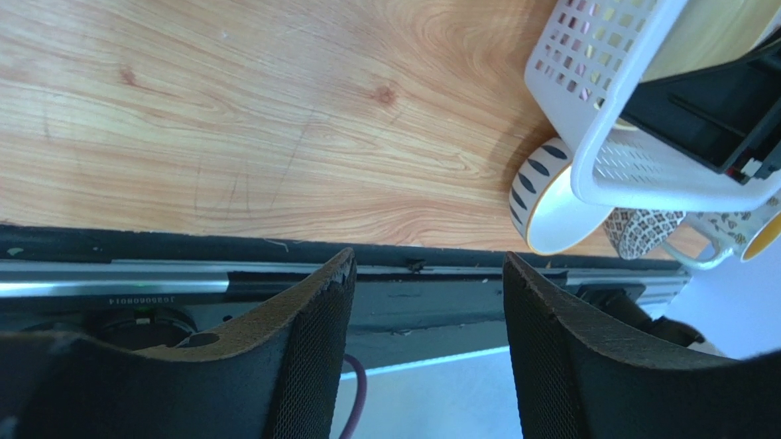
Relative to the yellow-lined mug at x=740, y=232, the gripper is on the left.
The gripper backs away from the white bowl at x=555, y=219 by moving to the left.
